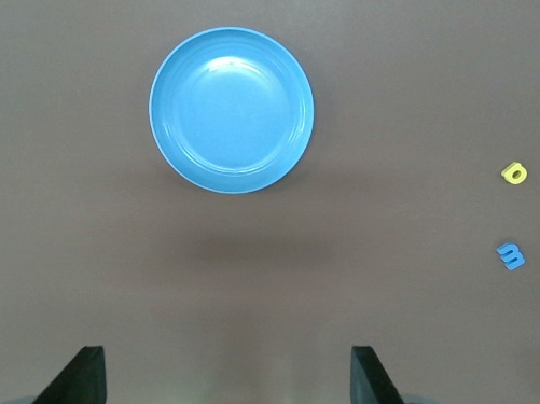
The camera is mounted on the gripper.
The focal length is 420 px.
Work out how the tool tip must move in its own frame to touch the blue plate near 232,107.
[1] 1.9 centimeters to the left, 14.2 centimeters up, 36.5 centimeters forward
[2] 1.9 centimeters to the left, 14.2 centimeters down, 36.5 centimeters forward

1

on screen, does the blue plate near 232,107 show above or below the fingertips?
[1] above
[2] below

1

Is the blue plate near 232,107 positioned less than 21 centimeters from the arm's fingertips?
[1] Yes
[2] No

2

